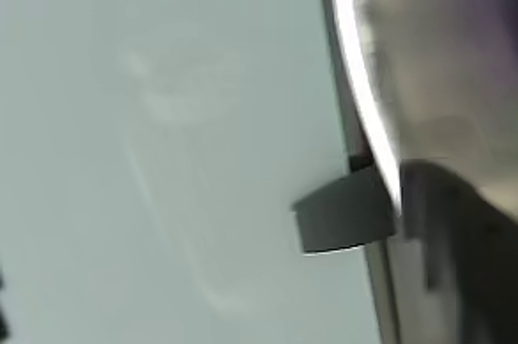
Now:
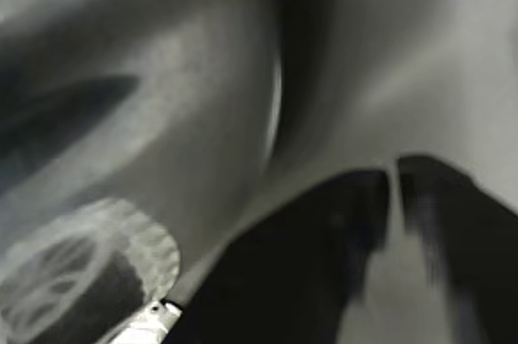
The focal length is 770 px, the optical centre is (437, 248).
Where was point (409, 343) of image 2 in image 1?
out of view
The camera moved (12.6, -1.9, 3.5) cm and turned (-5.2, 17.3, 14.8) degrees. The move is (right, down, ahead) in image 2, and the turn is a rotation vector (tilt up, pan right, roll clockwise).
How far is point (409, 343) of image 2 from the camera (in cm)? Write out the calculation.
Same point in image 1: out of view, so can't triangulate
Depth ≈ 22.2 cm
